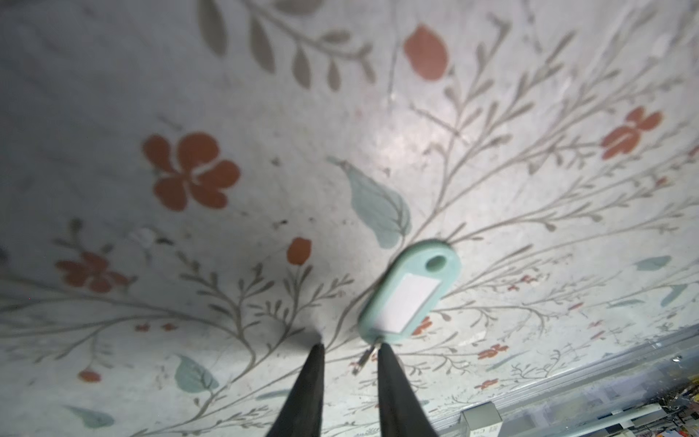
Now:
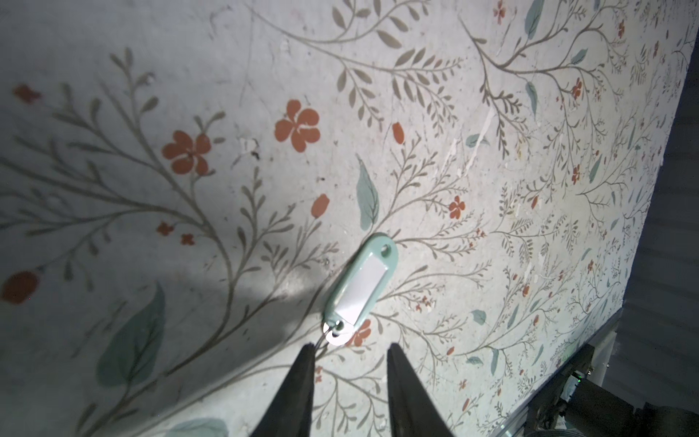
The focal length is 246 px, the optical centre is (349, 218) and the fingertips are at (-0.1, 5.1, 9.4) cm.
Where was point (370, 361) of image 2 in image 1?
[438, 339]
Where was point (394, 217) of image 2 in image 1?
[447, 212]
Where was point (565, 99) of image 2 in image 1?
out of view
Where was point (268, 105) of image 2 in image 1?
[121, 174]
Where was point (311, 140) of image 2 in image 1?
[228, 182]
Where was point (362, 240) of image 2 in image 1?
[390, 259]
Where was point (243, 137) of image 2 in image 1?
[129, 231]
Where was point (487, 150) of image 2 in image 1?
out of view
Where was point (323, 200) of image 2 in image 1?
[301, 243]
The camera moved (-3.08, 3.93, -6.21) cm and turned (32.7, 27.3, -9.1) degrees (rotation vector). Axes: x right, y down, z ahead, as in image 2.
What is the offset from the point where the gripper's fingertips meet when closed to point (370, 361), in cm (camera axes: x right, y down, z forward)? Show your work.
In image 1: (438, 339)
Lens distortion: small
Corrected for the turn = (438, 339) rotated by (-32.7, -27.3, 9.1) degrees = (282, 620)
Shift in y = 620 − 361 = 259 px
Pixels from centre = 620 − 218 = 402 px
Depth = (focal length × move down − pixels from centre × move ahead) ÷ shift = (246 × 3.93 − 402 × (-6.21)) ÷ 259 = (966.78 − (-2496.42)) ÷ 259 = 3463.2 ÷ 259 = 13.4 cm
Right of the camera ≈ 1.1 cm
Down from the camera ≈ 7.3 cm
Offset = (right, down, depth) − fingertips = (1.1, 7.3, 13.4) − (-0.1, 5.1, 9.4) = (1.2, 2.2, 4.0) cm
Between the fingers? no
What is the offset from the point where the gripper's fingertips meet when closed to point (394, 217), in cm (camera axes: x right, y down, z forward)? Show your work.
In image 1: (447, 212)
Lens distortion: small
Corrected for the turn = (447, 212) rotated by (-32.7, -27.3, 9.1) degrees = (315, 373)
Shift in y = 373 − 217 = 156 px
Pixels from centre = 373 − 218 = 155 px
Depth = (focal length × move down − pixels from centre × move ahead) ÷ shift = (246 × 3.93 − 155 × (-6.21)) ÷ 156 = (966.78 − (-962.55)) ÷ 156 = 1929.33 ÷ 156 = 12.4 cm
Right of the camera = (x − centre x) × depth ÷ focal length = (394 − 349) × 12.4 ÷ 246 = 2.3 cm
Down from the camera = (y − centre y) × depth ÷ focal length = (217 − 218) × 12.4 ÷ 246 = -0.1 cm
Offset = (right, down, depth) − fingertips = (2.3, -0.1, 12.4) − (-0.1, 5.1, 9.4) = (2.4, -5.2, 3.0) cm
Between the fingers? no
